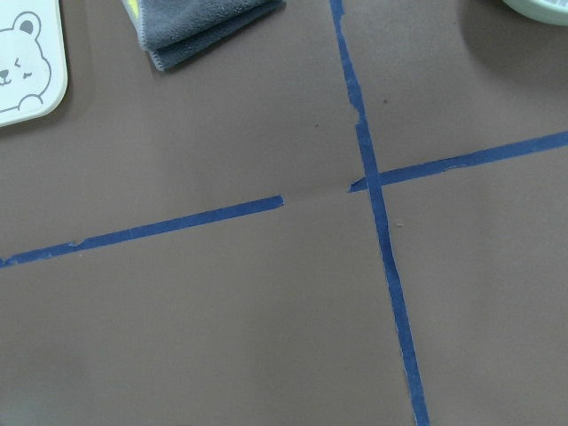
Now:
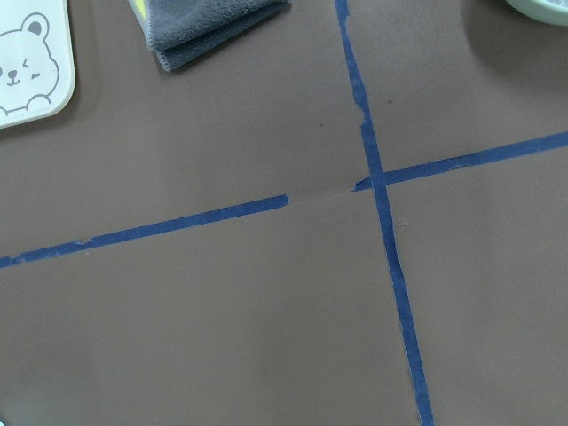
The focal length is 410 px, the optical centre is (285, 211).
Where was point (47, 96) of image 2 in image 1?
[39, 96]
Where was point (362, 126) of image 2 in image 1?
[357, 126]
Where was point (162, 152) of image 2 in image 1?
[156, 152]
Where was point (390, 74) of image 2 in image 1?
[385, 73]
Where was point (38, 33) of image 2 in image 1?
[30, 32]
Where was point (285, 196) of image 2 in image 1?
[279, 197]
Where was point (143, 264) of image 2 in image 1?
[136, 265]
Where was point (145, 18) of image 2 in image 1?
[137, 17]
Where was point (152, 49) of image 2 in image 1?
[145, 48]
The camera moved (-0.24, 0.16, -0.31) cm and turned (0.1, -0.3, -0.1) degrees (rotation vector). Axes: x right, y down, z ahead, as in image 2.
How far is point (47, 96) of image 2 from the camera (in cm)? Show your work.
Match in image 1: (39, 96)
Lens distortion: small
Corrected for the turn = (39, 96) rotated by (-0.1, 0.3, 0.1) degrees = (42, 97)
Shift in x = 42 - 47 = -5 px, too small to triangulate
Estimated depth ≈ 38.1 cm
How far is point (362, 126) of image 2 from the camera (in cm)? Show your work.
Match in image 1: (357, 126)
Lens distortion: small
Corrected for the turn = (357, 126) rotated by (-0.1, 0.3, 0.1) degrees = (359, 127)
Shift in x = 359 - 362 = -3 px, too small to triangulate
Estimated depth ≈ 32.0 cm
